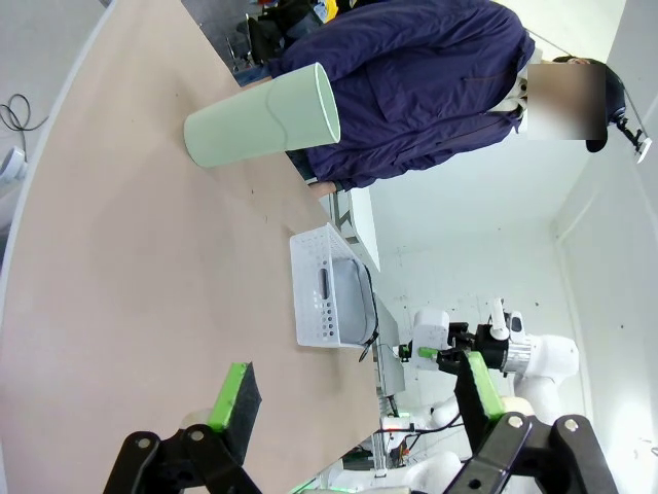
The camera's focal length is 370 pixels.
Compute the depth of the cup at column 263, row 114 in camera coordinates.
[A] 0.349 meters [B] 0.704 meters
[A] 0.349 meters
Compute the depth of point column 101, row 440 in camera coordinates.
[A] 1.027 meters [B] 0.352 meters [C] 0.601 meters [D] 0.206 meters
[D] 0.206 meters
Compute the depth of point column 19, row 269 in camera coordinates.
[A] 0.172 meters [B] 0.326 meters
[A] 0.172 meters
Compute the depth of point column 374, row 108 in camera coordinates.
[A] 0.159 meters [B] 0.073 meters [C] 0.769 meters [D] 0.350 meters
[C] 0.769 meters
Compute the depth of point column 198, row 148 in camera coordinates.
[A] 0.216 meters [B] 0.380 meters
[B] 0.380 meters
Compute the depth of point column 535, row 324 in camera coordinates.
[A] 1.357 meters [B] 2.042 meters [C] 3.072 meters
[C] 3.072 meters
